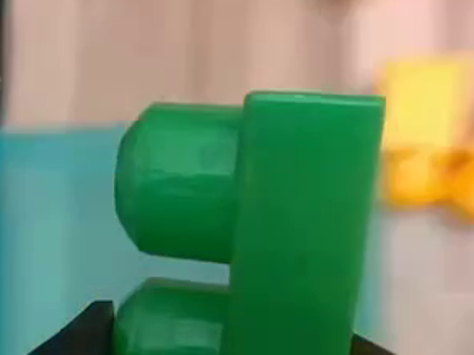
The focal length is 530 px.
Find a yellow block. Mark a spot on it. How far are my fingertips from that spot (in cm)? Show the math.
Where the fingertips would meet: pixel (215, 323), depth ≈ 10.9 cm
Yellow block: pixel (427, 85), depth ≈ 20.7 cm
Ahead = object depth - fingertip depth = 20.7 - 10.9 = 9.8 cm
Right of the fingertips ≈ 9.3 cm
Down from the fingertips ≈ -7.7 cm
Distance = sqrt(ahead^2 + right^2 + down^2) = sqrt(9.8^2 + 9.3^2 + (-7.7)^2) = 15.6 cm
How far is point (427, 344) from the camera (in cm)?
22.9
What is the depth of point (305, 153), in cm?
7.4
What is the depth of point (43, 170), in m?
0.282
